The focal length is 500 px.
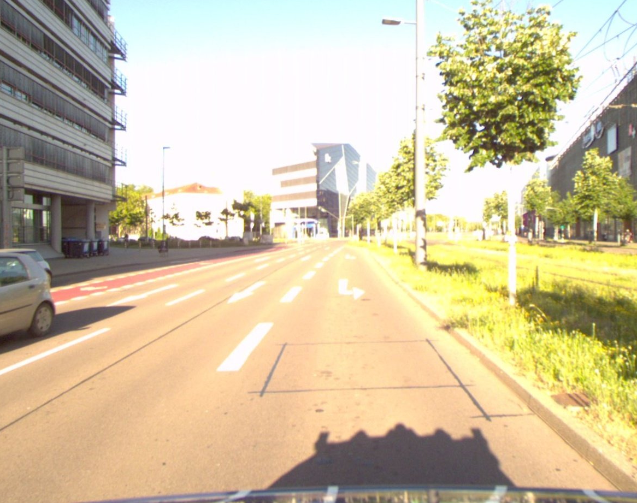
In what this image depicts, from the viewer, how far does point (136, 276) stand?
2194 centimetres

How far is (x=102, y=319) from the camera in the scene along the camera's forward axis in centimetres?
1068

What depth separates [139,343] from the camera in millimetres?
8190

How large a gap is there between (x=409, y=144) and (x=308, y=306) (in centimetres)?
1069

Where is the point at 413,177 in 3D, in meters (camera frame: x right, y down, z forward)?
(3.73, -2.86, 19.12)

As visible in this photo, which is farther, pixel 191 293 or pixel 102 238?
pixel 102 238

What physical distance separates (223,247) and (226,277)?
37639 millimetres

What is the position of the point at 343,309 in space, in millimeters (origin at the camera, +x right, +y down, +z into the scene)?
(565, 1253, 10705)

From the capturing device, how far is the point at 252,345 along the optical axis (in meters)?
7.70

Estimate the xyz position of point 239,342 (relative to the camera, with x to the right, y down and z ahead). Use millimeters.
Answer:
(-1234, 1430, 7947)

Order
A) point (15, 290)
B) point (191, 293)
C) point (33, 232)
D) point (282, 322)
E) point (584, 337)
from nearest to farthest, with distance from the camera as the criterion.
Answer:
point (584, 337)
point (15, 290)
point (282, 322)
point (191, 293)
point (33, 232)

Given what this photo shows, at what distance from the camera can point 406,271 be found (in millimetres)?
16954

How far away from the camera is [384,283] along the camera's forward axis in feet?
52.1

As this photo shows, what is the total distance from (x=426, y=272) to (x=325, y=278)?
3.89 metres

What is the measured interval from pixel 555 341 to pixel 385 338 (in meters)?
2.44

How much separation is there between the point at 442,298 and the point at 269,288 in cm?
647

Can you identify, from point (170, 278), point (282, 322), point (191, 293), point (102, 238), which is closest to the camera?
point (282, 322)

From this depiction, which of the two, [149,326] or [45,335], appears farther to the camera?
[149,326]

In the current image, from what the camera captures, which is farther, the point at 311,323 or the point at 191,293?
the point at 191,293

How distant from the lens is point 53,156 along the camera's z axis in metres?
31.3

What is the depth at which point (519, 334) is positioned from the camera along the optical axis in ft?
23.5

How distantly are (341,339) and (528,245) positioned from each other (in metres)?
35.7

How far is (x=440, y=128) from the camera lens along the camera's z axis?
9.40 meters
